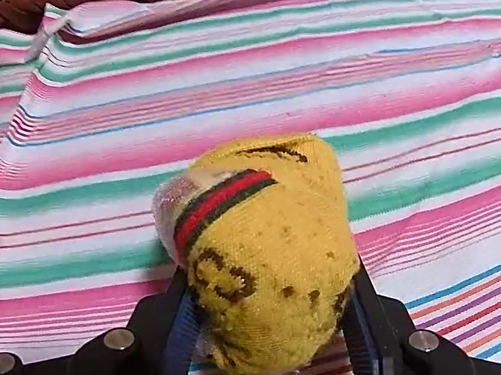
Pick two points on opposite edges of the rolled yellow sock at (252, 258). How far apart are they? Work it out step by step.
True size ≈ 4.1 cm
Endpoints: (187, 272), (352, 238)
Apparent size = √((352 - 187)² + (272 - 238)²) = 168 px
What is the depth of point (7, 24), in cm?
43.7
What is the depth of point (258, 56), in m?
0.282
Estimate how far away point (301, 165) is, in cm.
12.0
